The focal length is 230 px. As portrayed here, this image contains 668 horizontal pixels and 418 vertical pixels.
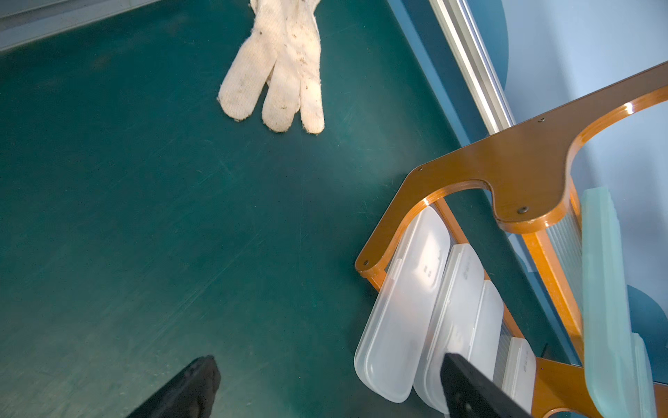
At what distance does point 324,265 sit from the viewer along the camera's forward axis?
0.24 meters

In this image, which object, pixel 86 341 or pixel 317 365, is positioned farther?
pixel 317 365

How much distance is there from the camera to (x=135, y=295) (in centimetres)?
15.7

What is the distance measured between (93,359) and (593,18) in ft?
1.88

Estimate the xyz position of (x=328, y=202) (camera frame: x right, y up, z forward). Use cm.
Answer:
(-0.1, 2.4, 25.6)

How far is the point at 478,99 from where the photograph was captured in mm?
349

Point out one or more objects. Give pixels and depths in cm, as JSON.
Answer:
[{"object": "white glove", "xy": [281, 71], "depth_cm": 22.7}]

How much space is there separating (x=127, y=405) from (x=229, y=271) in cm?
9.6

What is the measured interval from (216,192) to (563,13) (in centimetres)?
45.2

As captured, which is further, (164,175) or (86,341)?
(164,175)

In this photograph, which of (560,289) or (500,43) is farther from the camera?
(500,43)

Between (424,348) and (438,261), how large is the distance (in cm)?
9.9

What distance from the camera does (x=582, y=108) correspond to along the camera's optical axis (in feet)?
0.63

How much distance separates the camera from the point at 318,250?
9.48 inches

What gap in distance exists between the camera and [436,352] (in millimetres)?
275

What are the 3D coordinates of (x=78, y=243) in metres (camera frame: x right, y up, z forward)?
(-0.156, -0.010, 0.144)

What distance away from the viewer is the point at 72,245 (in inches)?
5.62

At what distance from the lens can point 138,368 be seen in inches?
6.03
